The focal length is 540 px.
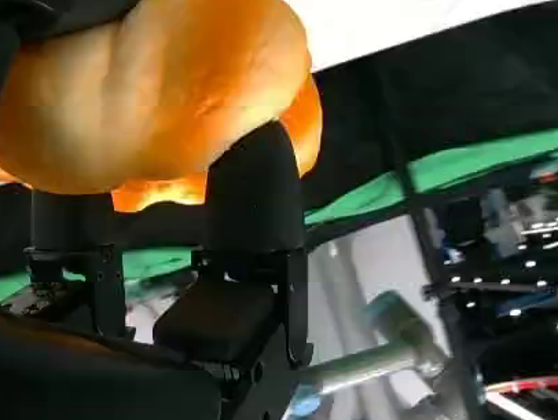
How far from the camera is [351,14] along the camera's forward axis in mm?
394

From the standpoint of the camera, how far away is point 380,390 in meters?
1.69

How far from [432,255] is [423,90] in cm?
25.7

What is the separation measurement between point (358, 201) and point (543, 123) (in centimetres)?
30.8

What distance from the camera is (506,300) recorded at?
5.43 m

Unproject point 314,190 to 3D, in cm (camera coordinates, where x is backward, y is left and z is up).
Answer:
(-82.2, -5.1, 2.8)

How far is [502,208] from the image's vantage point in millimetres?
4891

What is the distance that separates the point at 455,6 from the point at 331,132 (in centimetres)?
38.2

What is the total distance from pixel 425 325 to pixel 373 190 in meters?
0.71

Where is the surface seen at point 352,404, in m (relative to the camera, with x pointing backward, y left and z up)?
(-1.677, -0.228, -0.607)

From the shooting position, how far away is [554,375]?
5.08m

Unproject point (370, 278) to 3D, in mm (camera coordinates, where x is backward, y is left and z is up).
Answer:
(-1866, -307, -236)

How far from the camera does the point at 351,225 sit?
113.3 cm

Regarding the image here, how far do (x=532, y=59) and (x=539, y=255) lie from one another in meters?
4.65

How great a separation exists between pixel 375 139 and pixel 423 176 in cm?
18.1

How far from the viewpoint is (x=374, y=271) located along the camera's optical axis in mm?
1865

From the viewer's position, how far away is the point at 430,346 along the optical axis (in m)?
1.44

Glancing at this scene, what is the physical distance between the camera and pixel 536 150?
3.344ft
